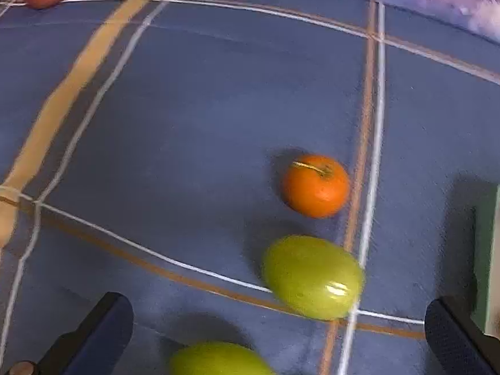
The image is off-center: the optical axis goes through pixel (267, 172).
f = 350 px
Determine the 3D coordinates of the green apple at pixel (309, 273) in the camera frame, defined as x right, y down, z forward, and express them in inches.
(0.6, 1.5, 6.3)
